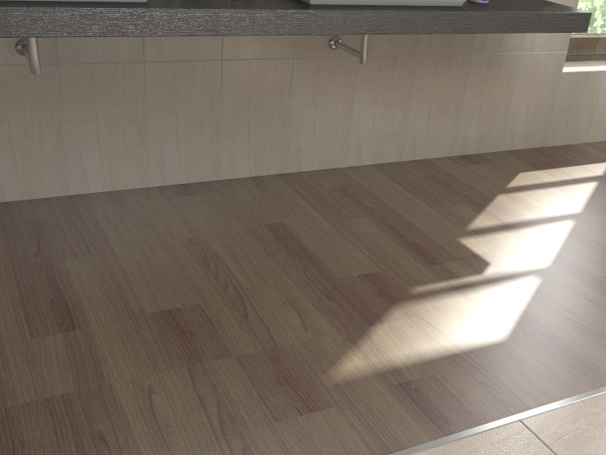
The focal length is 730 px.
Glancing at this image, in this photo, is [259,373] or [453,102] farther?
[453,102]

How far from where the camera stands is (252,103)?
3.02 meters

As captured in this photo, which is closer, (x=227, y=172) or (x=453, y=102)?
(x=227, y=172)

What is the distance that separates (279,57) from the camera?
2982 millimetres

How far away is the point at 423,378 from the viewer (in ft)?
6.37

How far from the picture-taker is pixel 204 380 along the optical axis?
1875mm

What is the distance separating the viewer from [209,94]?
9.58 ft

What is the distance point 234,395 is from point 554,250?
1.47m

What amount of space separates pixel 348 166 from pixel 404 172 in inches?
10.2

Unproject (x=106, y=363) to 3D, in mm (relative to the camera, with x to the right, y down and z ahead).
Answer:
(-514, 356, 1917)

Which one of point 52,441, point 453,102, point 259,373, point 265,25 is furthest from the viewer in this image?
point 453,102

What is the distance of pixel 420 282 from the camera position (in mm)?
2416

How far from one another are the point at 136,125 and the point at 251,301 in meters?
0.99

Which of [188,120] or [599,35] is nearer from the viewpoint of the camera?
[188,120]

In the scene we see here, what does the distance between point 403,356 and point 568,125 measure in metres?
2.34

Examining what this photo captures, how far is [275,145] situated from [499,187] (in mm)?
1029

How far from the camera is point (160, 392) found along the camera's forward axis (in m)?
1.82

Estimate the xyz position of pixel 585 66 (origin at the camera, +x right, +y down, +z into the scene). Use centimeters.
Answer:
(150, -86, 384)

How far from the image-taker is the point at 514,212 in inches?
119

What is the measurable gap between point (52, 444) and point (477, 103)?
8.51 feet

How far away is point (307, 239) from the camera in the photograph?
104 inches

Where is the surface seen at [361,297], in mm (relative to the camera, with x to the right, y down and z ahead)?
(186, 223, 2304)

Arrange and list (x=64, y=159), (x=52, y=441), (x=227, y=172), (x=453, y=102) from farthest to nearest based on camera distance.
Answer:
1. (x=453, y=102)
2. (x=227, y=172)
3. (x=64, y=159)
4. (x=52, y=441)
